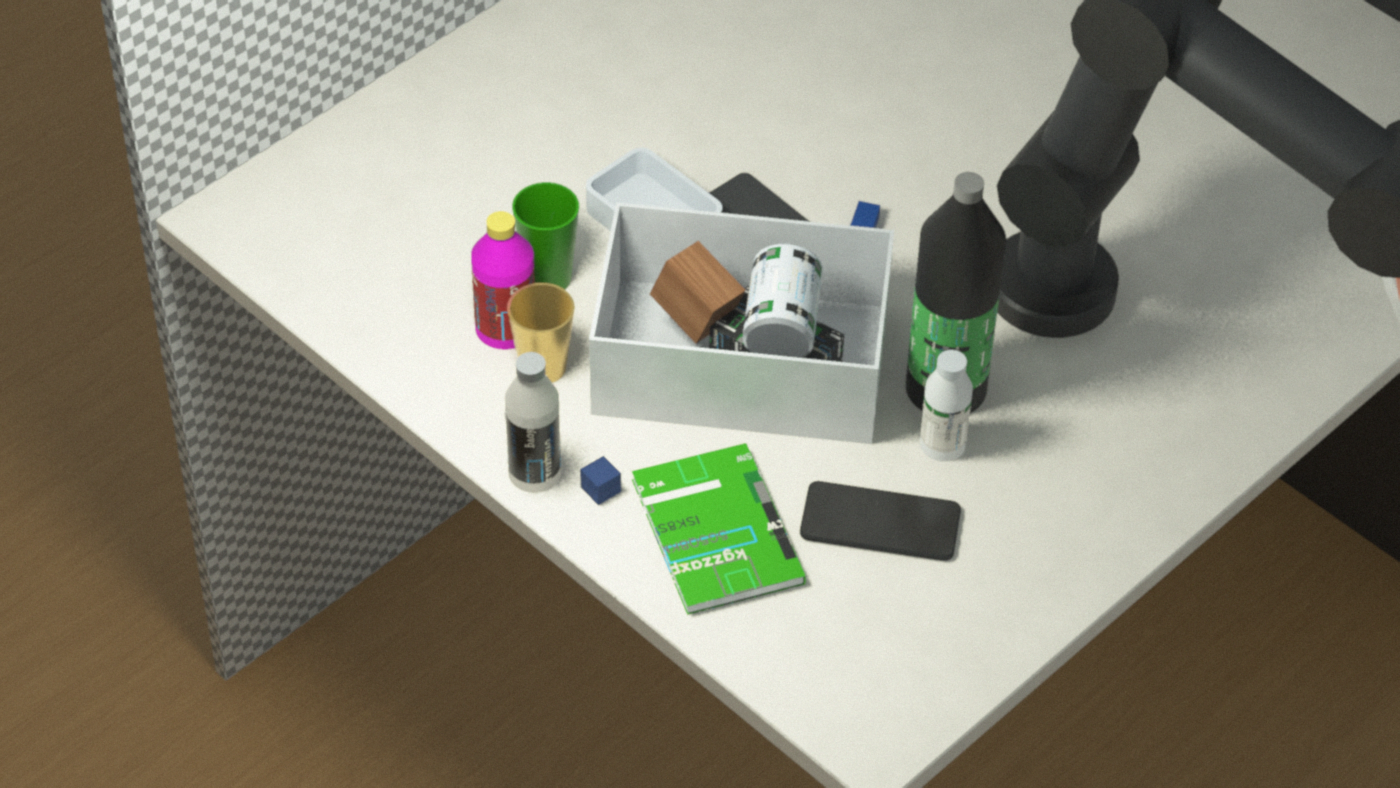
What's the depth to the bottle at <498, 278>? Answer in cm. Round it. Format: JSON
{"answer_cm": 330}
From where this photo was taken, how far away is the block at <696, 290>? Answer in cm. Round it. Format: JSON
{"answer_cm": 330}
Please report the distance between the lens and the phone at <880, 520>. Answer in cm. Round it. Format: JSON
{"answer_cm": 323}
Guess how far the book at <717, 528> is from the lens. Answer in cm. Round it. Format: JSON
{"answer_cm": 321}
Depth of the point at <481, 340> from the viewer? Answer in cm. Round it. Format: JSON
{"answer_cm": 339}
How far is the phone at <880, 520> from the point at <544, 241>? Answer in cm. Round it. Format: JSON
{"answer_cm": 48}
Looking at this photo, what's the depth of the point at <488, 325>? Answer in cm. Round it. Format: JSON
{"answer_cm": 337}
